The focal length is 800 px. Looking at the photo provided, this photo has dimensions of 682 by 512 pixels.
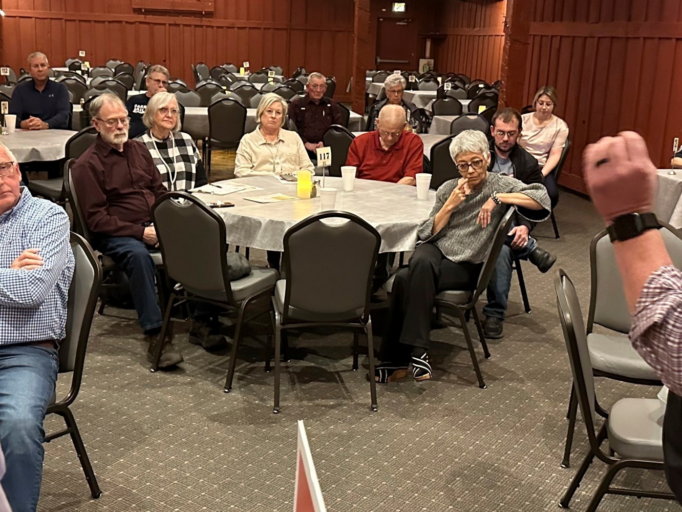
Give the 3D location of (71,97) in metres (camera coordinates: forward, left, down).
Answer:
(10.36, 3.53, -2.08)

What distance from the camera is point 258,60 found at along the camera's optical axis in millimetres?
21151

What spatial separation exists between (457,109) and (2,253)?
27.1 ft

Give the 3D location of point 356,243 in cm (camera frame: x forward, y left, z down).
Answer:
(349, -7, -5)

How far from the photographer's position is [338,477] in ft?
10.1

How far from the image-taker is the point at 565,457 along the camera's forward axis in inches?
129

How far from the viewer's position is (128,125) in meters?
4.71

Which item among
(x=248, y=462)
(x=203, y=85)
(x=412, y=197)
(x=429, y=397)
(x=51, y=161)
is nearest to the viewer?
(x=248, y=462)

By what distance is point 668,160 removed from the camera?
28.3 feet

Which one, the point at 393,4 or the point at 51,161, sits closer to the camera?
the point at 51,161

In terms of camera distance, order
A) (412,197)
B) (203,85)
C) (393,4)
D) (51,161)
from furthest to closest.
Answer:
(393,4), (203,85), (51,161), (412,197)

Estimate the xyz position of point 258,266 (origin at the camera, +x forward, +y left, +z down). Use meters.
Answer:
(5.03, 0.52, 0.07)

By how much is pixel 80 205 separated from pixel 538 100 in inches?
164

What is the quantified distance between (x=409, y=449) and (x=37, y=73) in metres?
5.85

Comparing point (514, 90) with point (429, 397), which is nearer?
point (429, 397)

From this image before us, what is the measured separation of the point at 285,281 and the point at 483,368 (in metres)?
1.32

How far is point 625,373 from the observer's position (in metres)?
3.03

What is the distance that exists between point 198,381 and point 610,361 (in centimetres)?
194

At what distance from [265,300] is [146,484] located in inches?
54.2

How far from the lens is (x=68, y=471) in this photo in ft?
10.1

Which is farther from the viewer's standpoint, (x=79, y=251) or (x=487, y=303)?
(x=487, y=303)

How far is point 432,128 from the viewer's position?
921 centimetres

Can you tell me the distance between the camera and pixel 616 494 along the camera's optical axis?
275 cm
